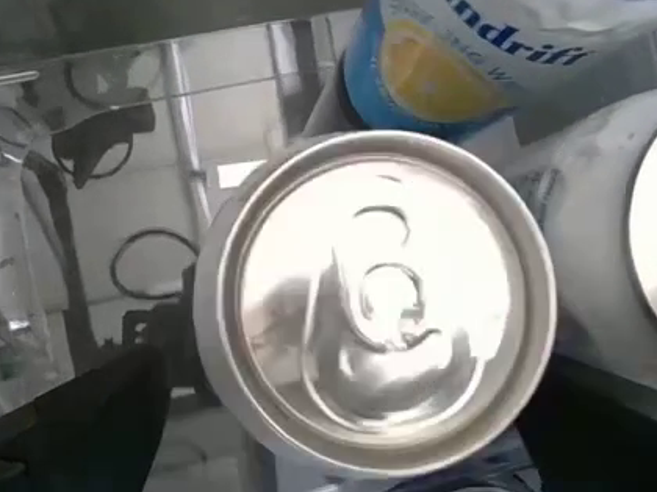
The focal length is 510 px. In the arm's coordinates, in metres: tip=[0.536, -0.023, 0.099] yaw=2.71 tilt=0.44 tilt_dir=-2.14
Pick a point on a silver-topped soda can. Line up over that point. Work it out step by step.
Silver-topped soda can: at (376, 288)
Spot straight below the gripper: (336, 351)
Gap right in the picture ≈ 0.004 m
Gap up in the picture ≈ 0.013 m
Picture right, in the arm's axes = (cos(yaw), sin(yaw)) = (cos(2.71), sin(2.71)) = (-0.908, 0.418)
Picture up, in the arm's axes = (-sin(yaw), cos(yaw)) = (-0.418, -0.908)
Move = gap right × picture right + gap up × picture up = 0.004 × (-0.908, 0.418) + 0.013 × (-0.418, -0.908) = (-0.009, -0.010) m
Goal = tip + move = (0.536, -0.023) + (-0.009, -0.010) = (0.527, -0.033) m
Distance to move = √((-0.009)² + (-0.010)²) = 0.013 m
Lined up already (within 0.02 m)? 0.013 < 0.02, so yes
